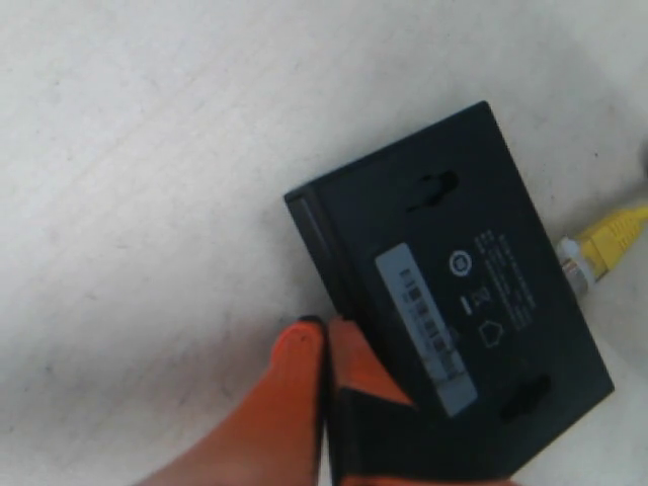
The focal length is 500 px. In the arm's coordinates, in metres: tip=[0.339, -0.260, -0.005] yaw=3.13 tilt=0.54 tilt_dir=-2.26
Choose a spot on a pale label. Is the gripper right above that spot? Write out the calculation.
Pale label: pixel (425, 318)
Spot straight below the gripper: (320, 348)
Error right in the picture ≈ 0.015 m
Error up in the picture ≈ 0.010 m
Picture right, in the arm's axes = (cos(yaw), sin(yaw)) = (cos(3.13), sin(3.13)) = (-1.000, 0.012)
Picture up, in the arm's axes = (-sin(yaw), cos(yaw)) = (-0.012, -1.000)
Move = error right · picture right + error up · picture up = 0.015 · (-1.000, 0.012) + 0.010 · (-0.012, -1.000) = (-0.015, -0.010) m
Goal = tip + move = (0.339, -0.260) + (-0.015, -0.010) = (0.324, -0.270) m
Distance to move = √((-0.015)² + (-0.010)²) = 0.018 m
Lined up (within 0.02 m)? 0.018 < 0.02, so yes
